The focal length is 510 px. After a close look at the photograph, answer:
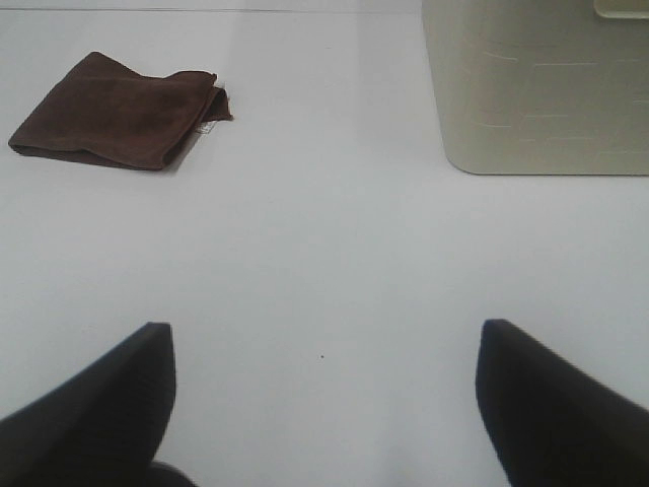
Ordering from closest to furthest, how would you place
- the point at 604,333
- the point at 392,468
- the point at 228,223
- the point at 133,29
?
the point at 392,468, the point at 604,333, the point at 228,223, the point at 133,29

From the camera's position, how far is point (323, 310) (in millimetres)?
399

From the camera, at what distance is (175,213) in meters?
0.467

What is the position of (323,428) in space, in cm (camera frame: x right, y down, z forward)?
(-0.1, 13.6, 34.3)

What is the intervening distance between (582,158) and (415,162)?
0.147 meters

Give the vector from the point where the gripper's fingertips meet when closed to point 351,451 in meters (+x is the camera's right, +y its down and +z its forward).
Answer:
(0.017, 0.116, 0.213)

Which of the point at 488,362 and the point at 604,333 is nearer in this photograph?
the point at 488,362

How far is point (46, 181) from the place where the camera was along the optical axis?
0.497m

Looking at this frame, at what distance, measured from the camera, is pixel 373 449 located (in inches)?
13.15

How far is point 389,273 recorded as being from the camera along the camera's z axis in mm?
420

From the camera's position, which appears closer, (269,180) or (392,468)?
(392,468)

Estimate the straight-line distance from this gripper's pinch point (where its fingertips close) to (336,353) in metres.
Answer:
0.264

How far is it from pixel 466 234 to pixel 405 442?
0.186 metres

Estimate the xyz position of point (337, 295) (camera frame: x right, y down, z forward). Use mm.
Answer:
(10, 56, 408)

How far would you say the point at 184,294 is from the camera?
1.354 ft

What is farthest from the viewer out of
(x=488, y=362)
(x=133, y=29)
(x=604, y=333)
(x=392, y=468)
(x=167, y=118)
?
(x=133, y=29)

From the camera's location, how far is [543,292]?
0.404 m

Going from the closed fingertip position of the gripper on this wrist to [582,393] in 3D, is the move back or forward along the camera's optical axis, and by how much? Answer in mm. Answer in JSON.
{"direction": "back", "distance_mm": 35}

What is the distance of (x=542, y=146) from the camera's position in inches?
17.58

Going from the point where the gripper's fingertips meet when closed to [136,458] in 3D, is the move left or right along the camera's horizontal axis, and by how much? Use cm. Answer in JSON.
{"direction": "left", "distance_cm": 3.6}

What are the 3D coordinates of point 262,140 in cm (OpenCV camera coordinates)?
(-6.5, -8.9, 52.8)

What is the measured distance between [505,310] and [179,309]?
0.837 ft

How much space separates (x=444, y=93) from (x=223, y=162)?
0.226 metres

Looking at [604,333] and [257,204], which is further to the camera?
[257,204]

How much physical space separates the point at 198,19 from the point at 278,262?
0.416 m

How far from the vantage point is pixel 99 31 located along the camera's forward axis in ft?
2.185

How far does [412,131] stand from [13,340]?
1.321ft
